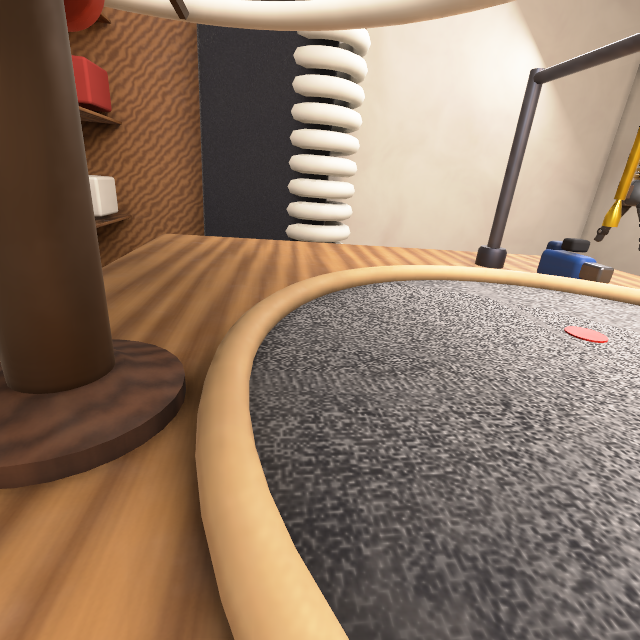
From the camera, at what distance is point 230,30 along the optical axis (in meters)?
1.61

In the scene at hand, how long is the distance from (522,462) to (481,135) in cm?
258.6

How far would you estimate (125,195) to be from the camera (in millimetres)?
2005

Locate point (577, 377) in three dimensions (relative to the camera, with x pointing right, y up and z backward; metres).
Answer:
(0.297, -0.066, -0.414)

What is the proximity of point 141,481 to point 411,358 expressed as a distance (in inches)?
11.80

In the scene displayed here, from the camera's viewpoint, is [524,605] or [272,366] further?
[272,366]

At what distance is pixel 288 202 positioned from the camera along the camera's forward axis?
1913 mm

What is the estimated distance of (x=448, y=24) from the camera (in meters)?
2.07

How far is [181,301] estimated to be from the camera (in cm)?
57.9

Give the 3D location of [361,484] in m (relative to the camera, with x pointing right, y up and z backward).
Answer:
(0.028, -0.111, -0.241)

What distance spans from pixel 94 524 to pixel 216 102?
6.293 ft

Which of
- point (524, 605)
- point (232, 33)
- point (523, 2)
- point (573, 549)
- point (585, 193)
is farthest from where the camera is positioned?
point (585, 193)

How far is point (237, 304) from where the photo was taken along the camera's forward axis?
0.59 metres

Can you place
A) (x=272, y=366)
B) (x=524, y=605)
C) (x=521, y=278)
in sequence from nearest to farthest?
1. (x=524, y=605)
2. (x=272, y=366)
3. (x=521, y=278)

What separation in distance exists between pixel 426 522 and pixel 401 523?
0.052 feet

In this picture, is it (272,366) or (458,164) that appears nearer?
(272,366)

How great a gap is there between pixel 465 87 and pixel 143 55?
1.82 m

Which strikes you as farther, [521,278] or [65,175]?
[521,278]

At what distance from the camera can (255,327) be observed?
0.41 meters

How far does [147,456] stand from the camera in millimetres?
265

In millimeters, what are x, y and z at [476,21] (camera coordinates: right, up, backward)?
(909, 1734, -2087)

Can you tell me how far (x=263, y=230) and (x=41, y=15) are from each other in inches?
69.86

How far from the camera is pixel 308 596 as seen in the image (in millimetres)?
149
